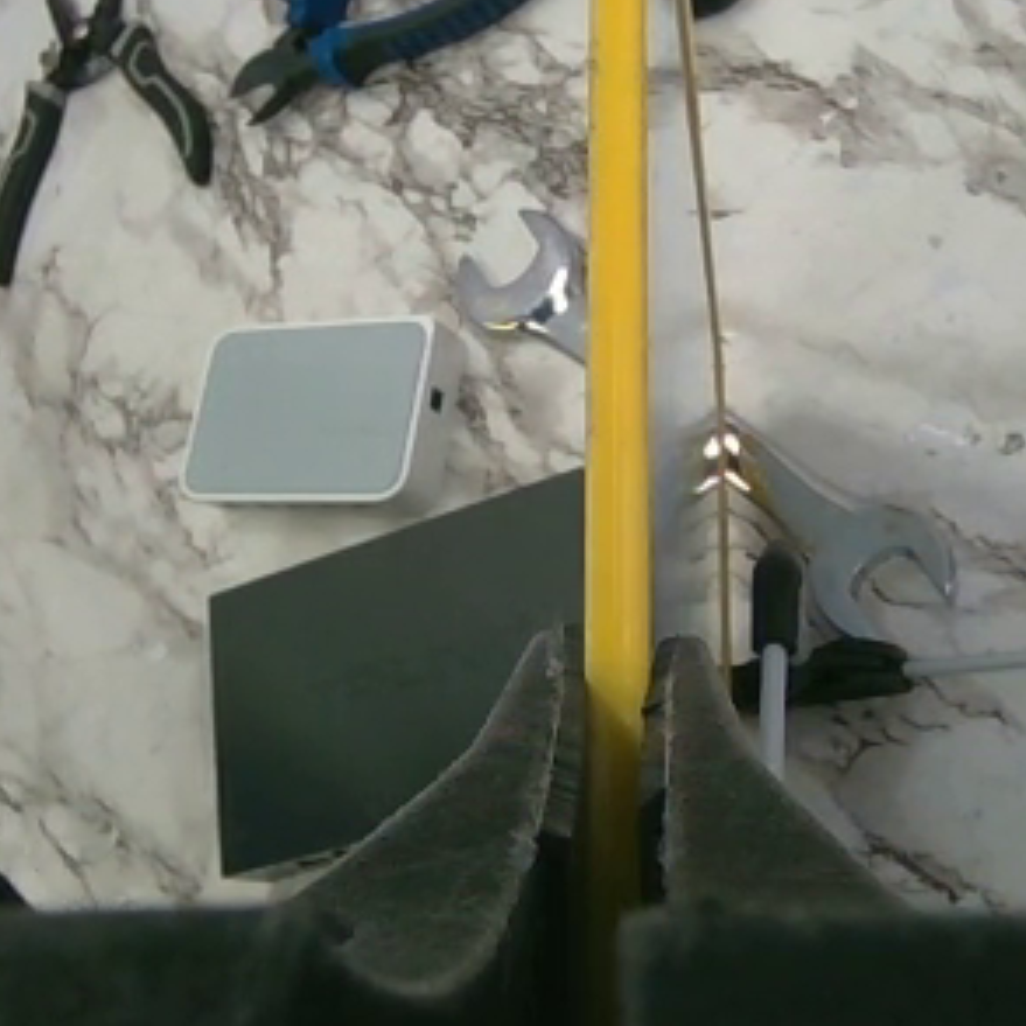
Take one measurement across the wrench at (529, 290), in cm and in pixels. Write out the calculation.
Physical size ~ 4.3 cm
Edge pixels: (515, 331), (553, 222)
Size in the image = sqrt((553 - 515)**2 + (331 - 222)**2) = 115 px
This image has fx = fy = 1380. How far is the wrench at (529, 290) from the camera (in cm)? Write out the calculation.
Depth = focal length * physical size / size in the image = 1380 * 4.3 / 115 = 51.6 cm
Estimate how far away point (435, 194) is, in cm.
53.6
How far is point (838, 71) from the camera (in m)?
0.479
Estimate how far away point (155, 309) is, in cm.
57.9
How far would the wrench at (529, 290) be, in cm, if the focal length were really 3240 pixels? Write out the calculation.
Depth = focal length * physical size / size in the image = 3240 * 4.3 / 115 = 121.1 cm
